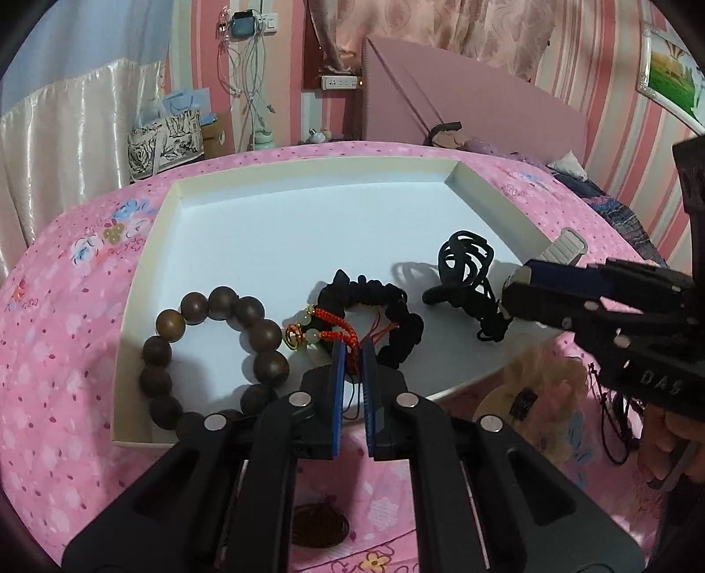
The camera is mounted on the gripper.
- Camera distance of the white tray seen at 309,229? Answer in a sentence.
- The white tray seen at 309,229 is at a depth of 22.3 cm.
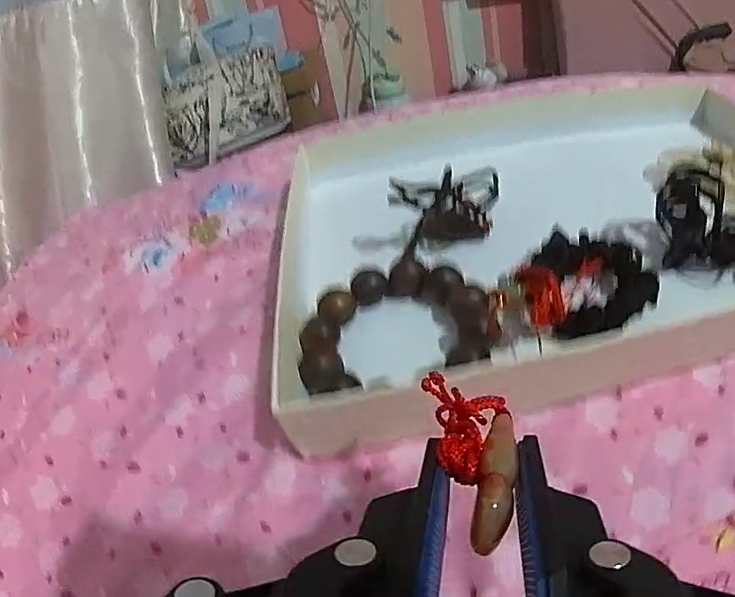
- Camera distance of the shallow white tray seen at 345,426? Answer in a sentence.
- The shallow white tray seen at 345,426 is at a depth of 18.5 cm.
